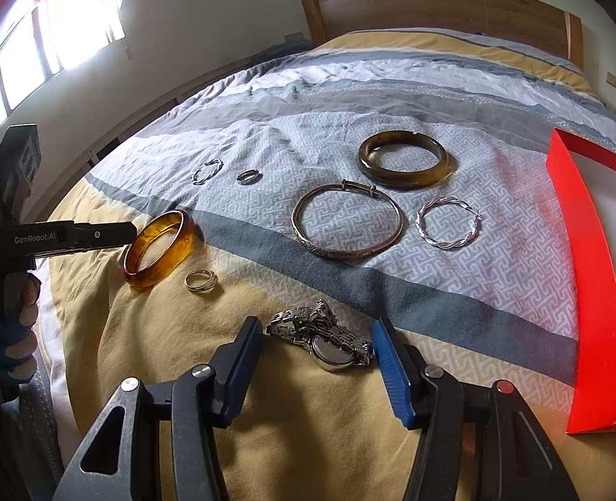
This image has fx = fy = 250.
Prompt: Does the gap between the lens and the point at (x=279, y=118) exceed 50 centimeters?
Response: no

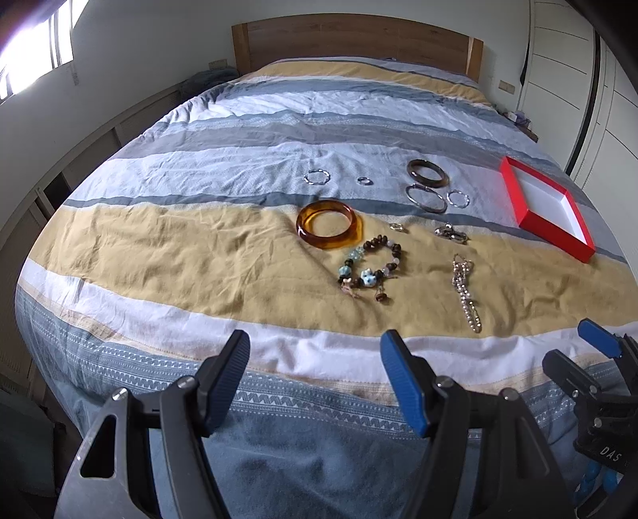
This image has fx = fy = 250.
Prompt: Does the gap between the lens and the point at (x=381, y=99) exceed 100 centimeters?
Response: no

